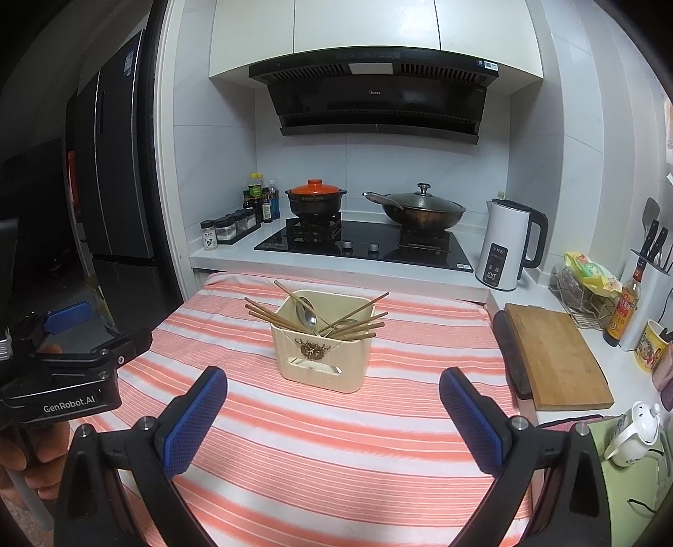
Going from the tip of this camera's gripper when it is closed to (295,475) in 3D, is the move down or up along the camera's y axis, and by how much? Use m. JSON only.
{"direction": "down", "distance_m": 0.231}

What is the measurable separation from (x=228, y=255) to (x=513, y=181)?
1.241m

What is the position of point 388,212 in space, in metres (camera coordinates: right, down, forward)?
(0.206, -0.286, 0.898)

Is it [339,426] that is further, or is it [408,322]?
[408,322]

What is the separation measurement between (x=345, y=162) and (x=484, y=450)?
4.167 ft

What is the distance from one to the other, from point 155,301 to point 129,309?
37.0 centimetres

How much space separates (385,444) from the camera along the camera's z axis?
34.6 cm

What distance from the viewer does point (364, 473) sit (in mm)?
304

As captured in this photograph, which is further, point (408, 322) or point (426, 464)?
point (408, 322)

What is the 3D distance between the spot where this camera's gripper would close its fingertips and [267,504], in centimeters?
29.9

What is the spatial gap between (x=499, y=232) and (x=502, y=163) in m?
0.652

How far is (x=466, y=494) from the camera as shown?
246mm

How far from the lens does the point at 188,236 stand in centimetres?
86.8

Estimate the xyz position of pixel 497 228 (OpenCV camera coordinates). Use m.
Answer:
(0.452, -0.171, 0.588)

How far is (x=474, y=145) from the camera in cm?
92.5

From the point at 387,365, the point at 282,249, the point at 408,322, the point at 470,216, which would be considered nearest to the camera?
the point at 387,365

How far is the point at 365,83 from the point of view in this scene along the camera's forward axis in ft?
2.527

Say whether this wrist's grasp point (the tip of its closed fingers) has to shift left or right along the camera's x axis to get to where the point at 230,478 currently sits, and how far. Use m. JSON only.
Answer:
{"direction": "left", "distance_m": 0.151}

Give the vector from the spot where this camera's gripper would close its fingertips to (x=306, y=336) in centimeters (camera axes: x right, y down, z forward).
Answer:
(-4.1, 3.4, 26.6)

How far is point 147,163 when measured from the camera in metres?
0.652

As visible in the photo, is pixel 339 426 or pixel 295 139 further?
pixel 295 139

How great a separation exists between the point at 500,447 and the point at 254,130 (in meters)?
1.478

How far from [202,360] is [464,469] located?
0.542m

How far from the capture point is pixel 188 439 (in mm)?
74

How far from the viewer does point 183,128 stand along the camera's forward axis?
0.697 m

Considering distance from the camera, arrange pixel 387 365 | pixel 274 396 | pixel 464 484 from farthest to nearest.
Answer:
pixel 387 365
pixel 274 396
pixel 464 484

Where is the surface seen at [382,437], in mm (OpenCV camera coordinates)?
(79, 232, 357)
